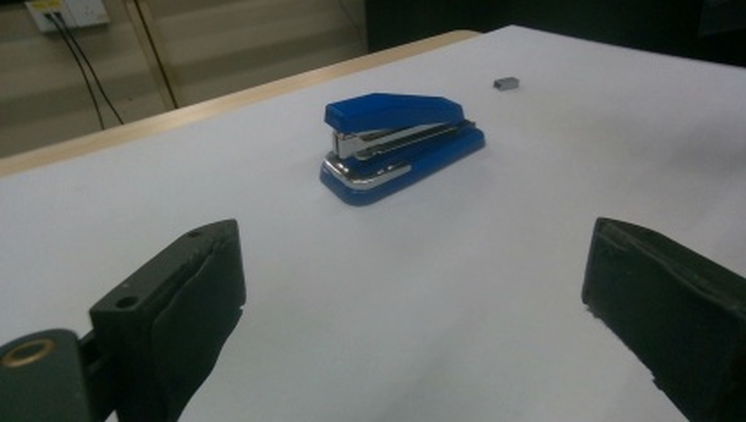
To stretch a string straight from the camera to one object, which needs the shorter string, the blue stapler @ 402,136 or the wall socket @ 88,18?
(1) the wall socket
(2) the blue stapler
2
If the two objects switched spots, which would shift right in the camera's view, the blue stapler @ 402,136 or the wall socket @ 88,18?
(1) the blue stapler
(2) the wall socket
2
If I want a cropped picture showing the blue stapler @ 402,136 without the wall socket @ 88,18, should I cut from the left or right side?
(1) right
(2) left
2
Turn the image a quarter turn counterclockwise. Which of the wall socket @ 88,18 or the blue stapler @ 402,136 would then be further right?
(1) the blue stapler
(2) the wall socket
1
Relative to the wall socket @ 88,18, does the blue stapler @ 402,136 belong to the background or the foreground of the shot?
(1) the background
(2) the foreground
2
